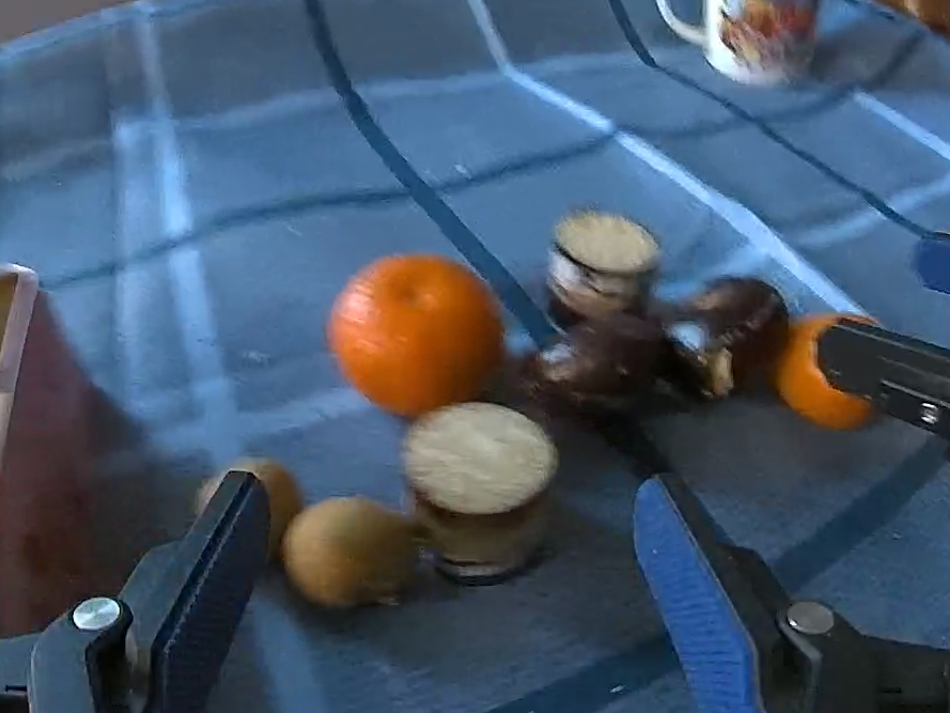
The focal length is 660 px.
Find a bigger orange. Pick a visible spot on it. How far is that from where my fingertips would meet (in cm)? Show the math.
Where the fingertips would meet: at (445, 481), depth ≈ 13.1 cm
Bigger orange: at (416, 334), depth ≈ 16.7 cm
Ahead = object depth - fingertip depth = 16.7 - 13.1 = 3.6 cm
Right of the fingertips ≈ -0.8 cm
Down from the fingertips ≈ -2.9 cm
Distance = √(ahead² + right² + down²) = √(3.6² + (-0.8)² + (-2.9)²) = 4.7 cm
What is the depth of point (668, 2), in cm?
40.3
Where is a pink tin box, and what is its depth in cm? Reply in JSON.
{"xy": [26, 430], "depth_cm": 13.3}
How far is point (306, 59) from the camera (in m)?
0.36
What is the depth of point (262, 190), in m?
0.28
